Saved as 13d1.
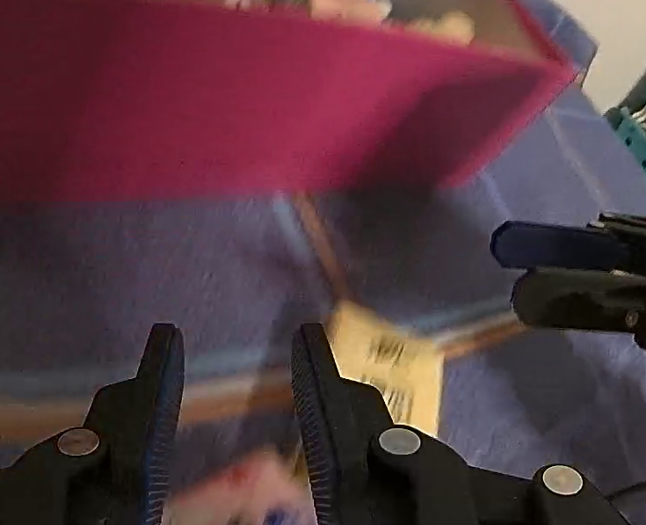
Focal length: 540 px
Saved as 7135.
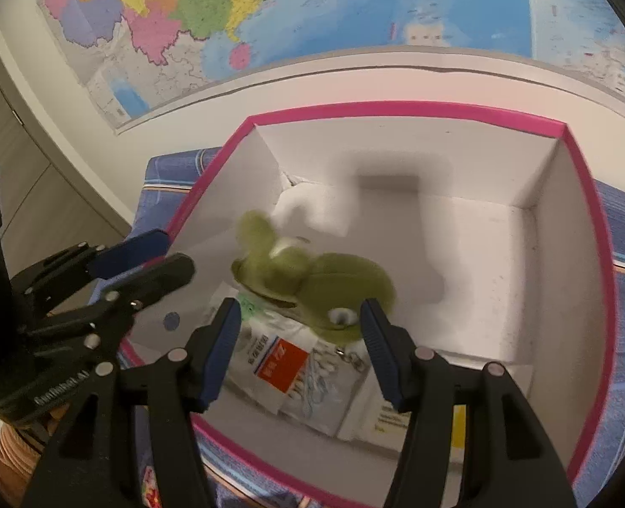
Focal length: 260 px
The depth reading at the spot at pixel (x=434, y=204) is 229 millimeters.
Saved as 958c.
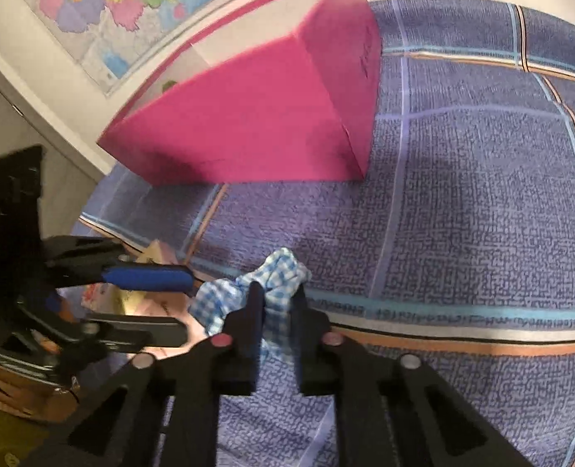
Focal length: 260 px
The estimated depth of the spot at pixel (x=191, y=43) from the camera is 314 millimeters.
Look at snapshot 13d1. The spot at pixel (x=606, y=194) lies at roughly 442 millimeters from the camera.
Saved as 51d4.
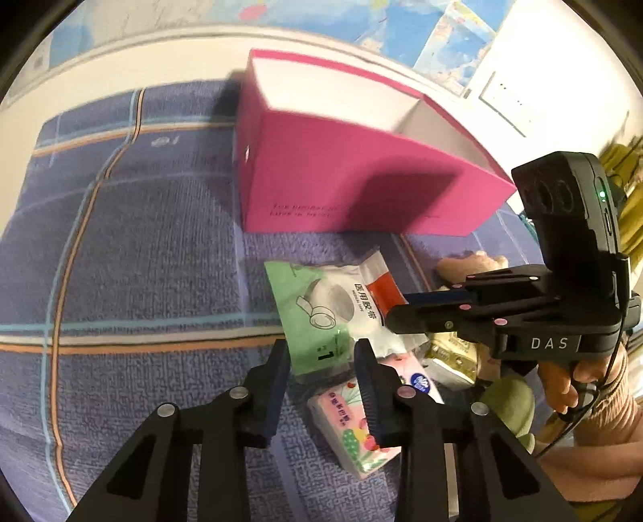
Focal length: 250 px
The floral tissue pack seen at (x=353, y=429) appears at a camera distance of 108 millimeters.
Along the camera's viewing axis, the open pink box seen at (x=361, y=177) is 163 millimeters out.
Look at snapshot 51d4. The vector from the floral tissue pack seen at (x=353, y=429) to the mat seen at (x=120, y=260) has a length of 191 millimeters.
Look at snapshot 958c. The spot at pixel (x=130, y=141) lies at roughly 202 millimeters from the camera.
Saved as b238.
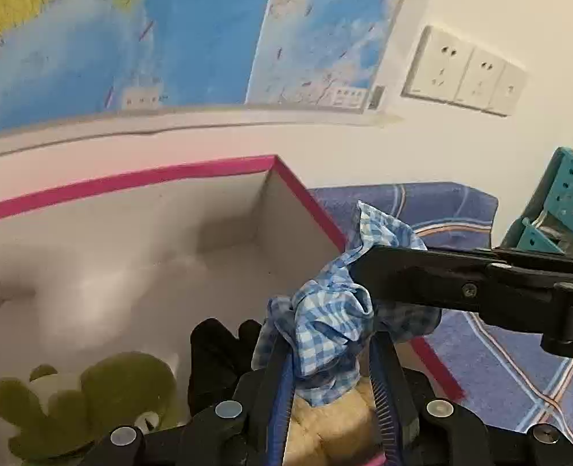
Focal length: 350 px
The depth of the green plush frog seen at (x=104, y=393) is 168 millimeters.
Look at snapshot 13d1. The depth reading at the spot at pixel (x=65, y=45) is 130 millimeters.
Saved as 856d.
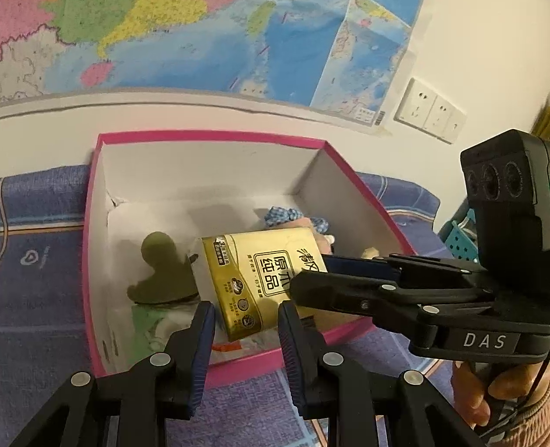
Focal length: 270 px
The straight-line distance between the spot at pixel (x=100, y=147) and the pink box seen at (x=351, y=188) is 292 millimeters.
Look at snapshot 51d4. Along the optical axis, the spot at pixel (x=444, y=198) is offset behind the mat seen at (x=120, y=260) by 69 millimeters.
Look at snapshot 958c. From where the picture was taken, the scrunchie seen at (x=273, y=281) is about 120 millimeters away.
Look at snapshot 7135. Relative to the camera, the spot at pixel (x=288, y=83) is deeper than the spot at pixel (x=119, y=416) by 174 millimeters.
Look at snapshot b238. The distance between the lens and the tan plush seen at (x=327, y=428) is 171 millimeters.
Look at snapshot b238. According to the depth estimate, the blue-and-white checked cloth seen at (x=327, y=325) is 110 millimeters from the camera.
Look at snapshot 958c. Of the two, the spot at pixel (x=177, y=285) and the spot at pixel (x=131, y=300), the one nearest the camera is the spot at pixel (x=177, y=285).
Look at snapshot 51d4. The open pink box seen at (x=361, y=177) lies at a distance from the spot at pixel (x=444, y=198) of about 99 millimeters.
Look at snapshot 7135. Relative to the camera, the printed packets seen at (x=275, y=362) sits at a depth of 185 millimeters.
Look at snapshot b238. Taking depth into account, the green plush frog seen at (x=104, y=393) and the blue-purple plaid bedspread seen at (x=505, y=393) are 351 millimeters apart.
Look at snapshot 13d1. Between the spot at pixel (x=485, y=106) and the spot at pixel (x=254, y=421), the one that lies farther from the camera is the spot at pixel (x=485, y=106).
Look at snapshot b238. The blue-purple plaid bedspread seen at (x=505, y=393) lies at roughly 279 millimeters from the camera.
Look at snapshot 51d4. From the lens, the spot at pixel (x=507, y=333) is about 87 millimeters away.
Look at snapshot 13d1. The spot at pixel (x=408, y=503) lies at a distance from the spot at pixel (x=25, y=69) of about 144 millimeters.
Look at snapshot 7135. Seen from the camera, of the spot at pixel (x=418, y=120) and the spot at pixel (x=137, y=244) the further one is the spot at pixel (x=418, y=120).
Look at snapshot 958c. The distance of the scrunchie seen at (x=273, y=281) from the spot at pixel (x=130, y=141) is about 201 millimeters.
